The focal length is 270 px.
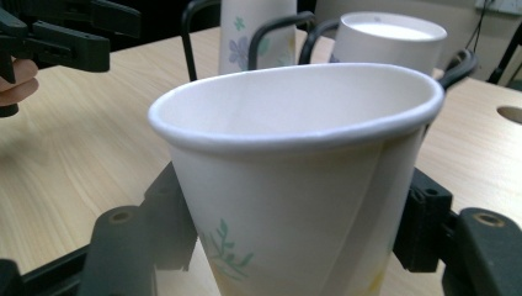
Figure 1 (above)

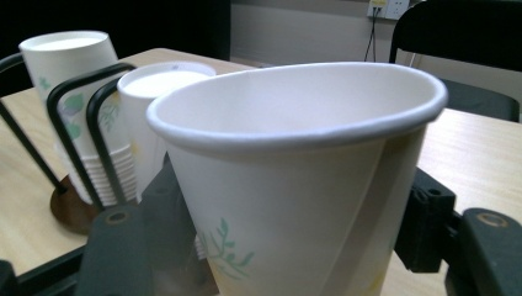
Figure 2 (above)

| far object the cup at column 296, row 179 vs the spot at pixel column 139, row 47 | The spot at pixel column 139, row 47 |
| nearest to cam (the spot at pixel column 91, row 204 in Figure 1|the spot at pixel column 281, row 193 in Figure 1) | The spot at pixel column 281, row 193 in Figure 1 |
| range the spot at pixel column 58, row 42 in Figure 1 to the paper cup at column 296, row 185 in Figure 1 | 192 mm |
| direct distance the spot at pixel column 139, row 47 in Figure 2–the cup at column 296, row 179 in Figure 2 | 1354 mm |
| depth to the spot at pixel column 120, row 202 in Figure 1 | 216 mm |
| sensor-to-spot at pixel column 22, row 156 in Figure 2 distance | 311 mm |
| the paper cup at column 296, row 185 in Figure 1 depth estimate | 47 mm |
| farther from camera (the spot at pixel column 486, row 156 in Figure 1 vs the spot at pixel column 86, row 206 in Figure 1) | The spot at pixel column 486, row 156 in Figure 1 |
